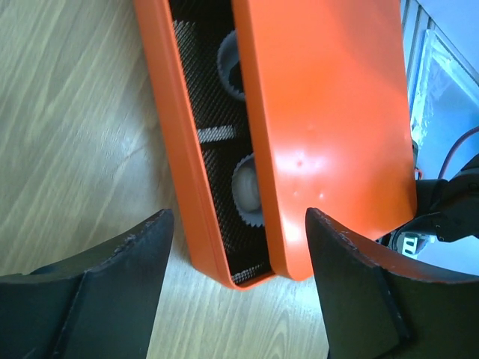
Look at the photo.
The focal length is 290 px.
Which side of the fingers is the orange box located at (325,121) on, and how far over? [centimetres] 6.4 cm to the right.
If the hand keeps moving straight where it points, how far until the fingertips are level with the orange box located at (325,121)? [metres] 0.087 m.
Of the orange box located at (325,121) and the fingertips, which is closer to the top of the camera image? The orange box located at (325,121).
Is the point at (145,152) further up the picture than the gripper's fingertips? Yes.
